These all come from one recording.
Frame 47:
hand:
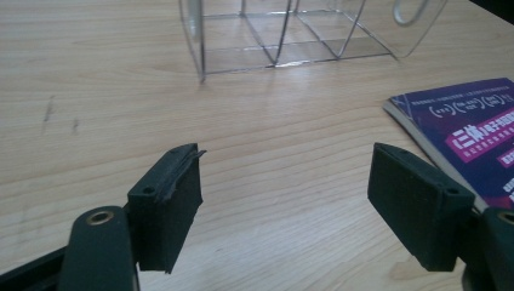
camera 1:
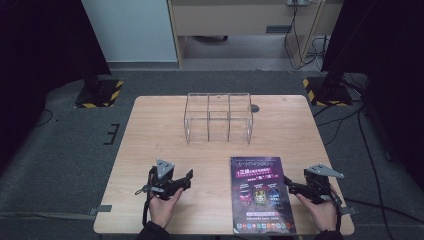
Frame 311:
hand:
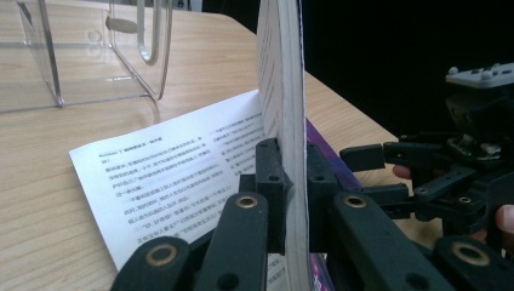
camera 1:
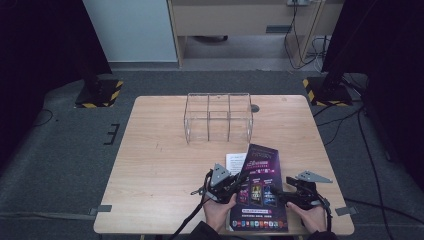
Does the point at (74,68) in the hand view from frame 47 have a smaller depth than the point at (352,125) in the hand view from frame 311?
Yes
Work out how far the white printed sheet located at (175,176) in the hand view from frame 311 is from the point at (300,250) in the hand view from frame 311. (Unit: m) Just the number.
0.138
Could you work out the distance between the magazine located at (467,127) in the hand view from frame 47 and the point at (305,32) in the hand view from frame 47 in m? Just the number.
0.209
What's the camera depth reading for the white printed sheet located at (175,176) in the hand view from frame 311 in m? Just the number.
0.194
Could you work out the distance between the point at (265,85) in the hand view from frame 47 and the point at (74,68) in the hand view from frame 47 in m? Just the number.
0.180
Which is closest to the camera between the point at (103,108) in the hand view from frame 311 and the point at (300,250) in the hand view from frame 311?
point at (300,250) in the hand view from frame 311
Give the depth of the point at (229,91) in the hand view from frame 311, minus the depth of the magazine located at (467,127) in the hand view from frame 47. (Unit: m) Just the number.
0.096
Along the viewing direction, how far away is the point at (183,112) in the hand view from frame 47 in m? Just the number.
0.225
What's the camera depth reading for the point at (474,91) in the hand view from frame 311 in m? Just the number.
0.197
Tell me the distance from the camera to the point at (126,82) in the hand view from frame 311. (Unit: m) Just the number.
0.281
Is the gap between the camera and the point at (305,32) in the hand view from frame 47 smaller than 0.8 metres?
Yes
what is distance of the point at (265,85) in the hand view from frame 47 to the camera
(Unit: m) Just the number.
0.261
